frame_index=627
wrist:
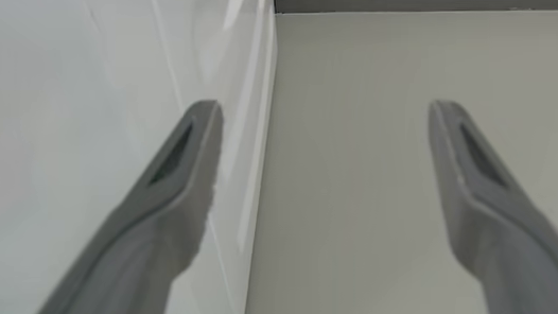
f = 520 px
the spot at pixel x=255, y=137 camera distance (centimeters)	55.3
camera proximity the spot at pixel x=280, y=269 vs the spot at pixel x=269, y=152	spot at pixel x=280, y=269
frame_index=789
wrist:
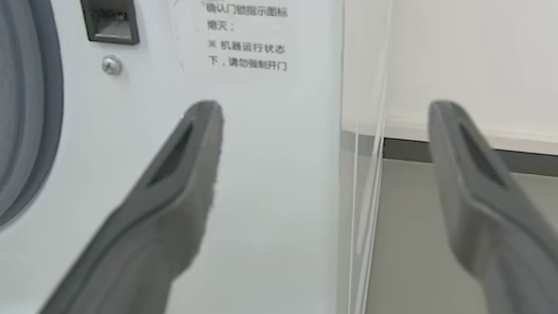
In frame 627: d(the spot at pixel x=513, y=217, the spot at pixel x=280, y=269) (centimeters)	48.1
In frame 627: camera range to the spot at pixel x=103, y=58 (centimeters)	18.7
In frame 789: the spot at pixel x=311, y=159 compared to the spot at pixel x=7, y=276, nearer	spot at pixel x=311, y=159
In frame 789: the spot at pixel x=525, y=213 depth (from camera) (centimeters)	8.1
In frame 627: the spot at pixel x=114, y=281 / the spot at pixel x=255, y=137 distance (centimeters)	48.1
